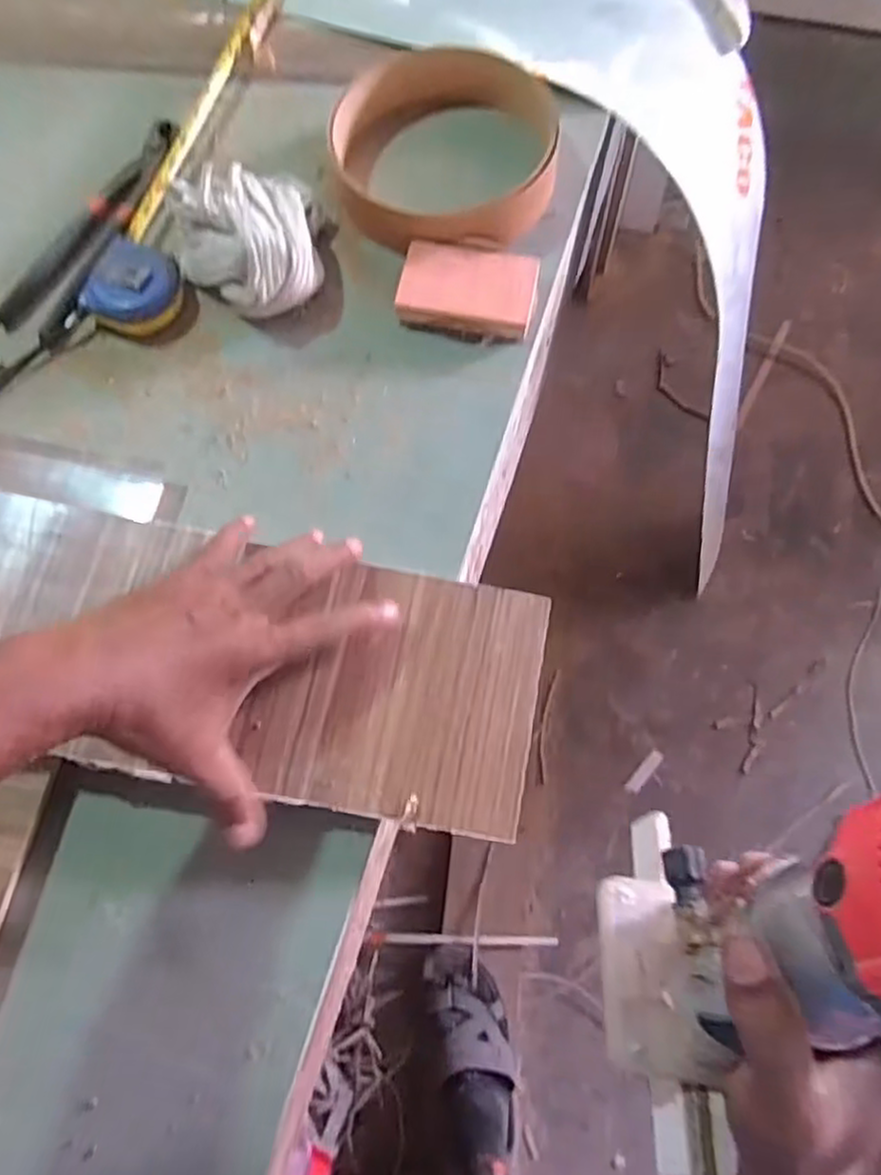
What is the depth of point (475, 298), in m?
0.537
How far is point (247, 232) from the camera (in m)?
0.521
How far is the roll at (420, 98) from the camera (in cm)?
58.0
